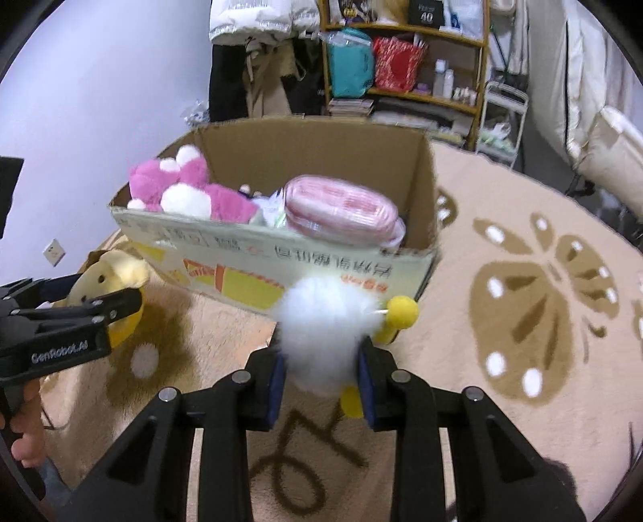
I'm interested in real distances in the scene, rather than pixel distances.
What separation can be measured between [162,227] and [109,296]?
57mm

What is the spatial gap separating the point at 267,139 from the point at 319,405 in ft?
0.787

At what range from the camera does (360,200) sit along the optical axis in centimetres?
8.6

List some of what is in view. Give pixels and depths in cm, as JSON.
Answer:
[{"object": "cardboard box", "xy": [321, 256], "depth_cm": 11.3}, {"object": "white pompom toy", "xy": [321, 321], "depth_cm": 10.3}, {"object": "rug", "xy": [521, 281], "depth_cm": 20.0}]

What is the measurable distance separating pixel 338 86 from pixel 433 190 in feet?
3.391

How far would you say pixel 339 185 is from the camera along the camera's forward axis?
0.293 ft

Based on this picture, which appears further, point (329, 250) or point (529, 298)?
point (529, 298)

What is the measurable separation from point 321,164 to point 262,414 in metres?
0.220

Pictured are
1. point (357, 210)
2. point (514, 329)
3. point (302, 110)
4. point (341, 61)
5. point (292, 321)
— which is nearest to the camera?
point (357, 210)

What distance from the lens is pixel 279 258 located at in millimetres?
125

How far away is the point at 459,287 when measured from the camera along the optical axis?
205mm

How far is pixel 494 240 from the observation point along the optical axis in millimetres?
238

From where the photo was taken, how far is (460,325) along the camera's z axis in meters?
0.181

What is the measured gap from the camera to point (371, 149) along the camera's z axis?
0.660 feet

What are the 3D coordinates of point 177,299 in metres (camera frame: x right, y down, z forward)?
(-0.142, 0.033, 0.214)

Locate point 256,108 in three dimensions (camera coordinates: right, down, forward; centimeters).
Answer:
(-29.4, -72.1, 94.0)

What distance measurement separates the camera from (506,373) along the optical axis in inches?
5.86
